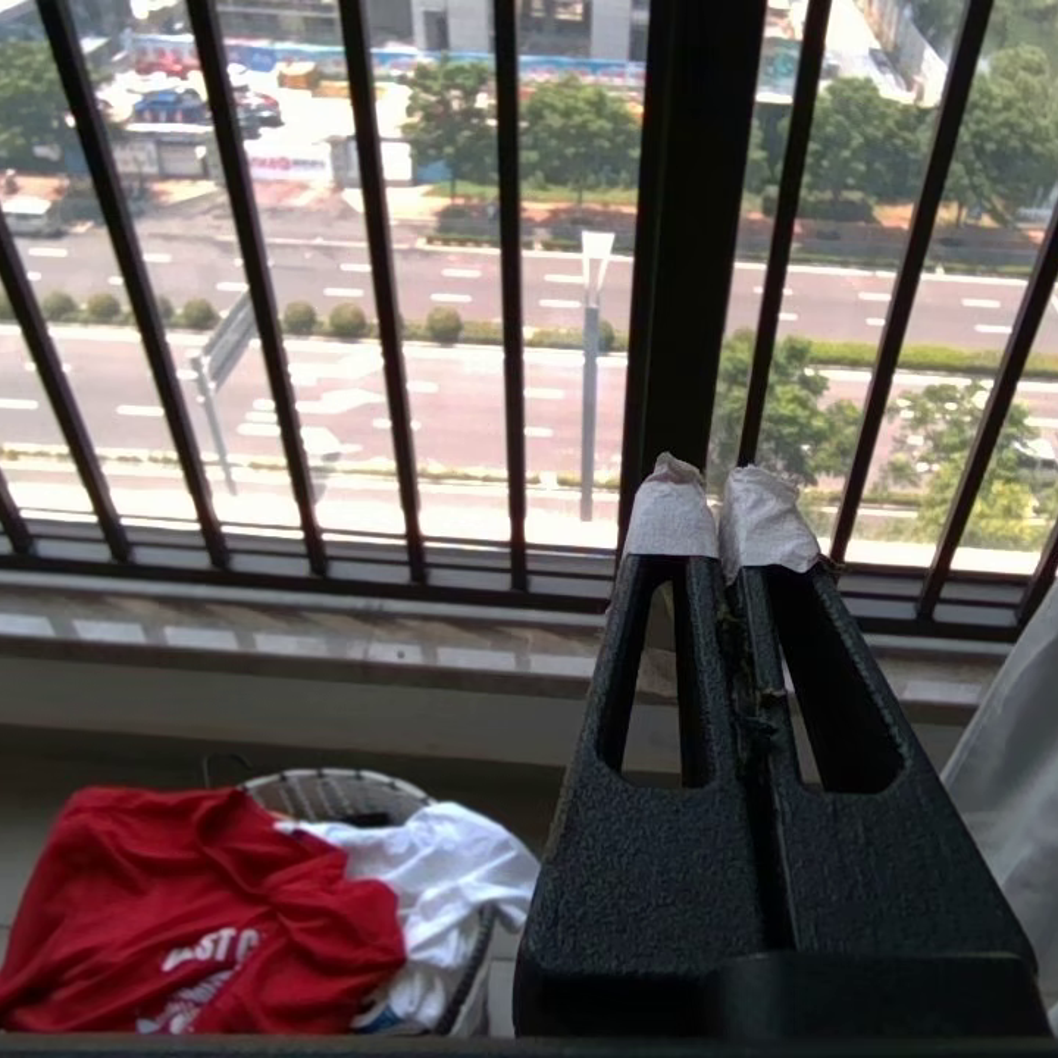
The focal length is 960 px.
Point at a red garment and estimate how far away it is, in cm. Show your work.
Pixel: (200, 927)
Endpoints: (19, 910), (396, 910)
Span in pixels = 396 - 19 = 377 px
Real span ≈ 33.2 cm
Distance from the camera = focal length · real span / span in pixels = 960 · 33.2 / 377 = 84.5 cm
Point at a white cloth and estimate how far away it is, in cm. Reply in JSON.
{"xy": [448, 857], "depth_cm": 90.9}
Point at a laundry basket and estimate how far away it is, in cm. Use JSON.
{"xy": [325, 795], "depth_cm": 100.3}
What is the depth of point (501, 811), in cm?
134.7
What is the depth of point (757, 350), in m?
1.000
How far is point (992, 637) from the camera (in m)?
1.223
